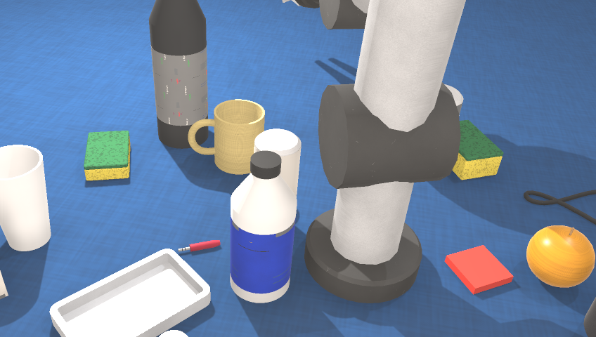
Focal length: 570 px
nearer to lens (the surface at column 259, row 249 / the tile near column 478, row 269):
the surface at column 259, row 249
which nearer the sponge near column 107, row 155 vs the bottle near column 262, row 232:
the bottle
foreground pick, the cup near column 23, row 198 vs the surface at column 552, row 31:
the cup near column 23, row 198
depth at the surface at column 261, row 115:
80.5 cm
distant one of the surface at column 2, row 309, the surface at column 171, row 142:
the surface at column 171, row 142
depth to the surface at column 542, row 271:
64.9 cm
